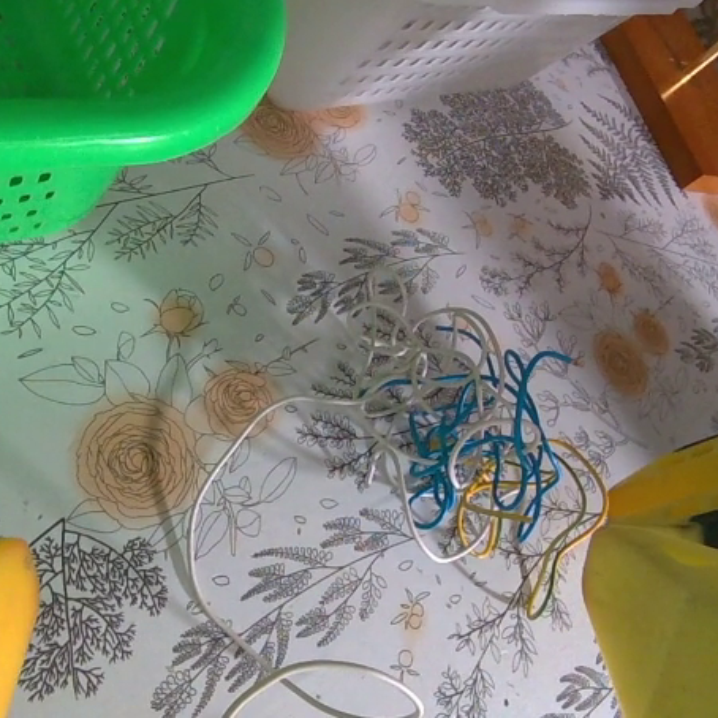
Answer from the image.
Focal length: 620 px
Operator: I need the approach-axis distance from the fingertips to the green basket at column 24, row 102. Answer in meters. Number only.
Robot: 0.061
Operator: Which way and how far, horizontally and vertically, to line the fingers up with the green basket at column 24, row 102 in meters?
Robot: left 0.057 and up 0.061
